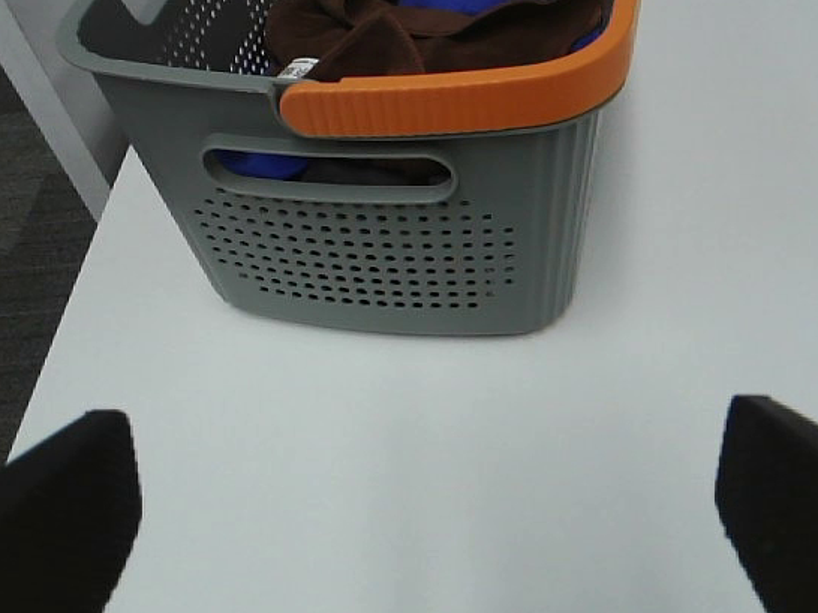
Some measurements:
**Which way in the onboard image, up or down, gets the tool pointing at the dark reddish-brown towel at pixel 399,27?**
up

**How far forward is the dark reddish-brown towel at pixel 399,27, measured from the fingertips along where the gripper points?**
39.0 cm

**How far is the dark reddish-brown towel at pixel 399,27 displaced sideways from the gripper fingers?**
1.0 cm left

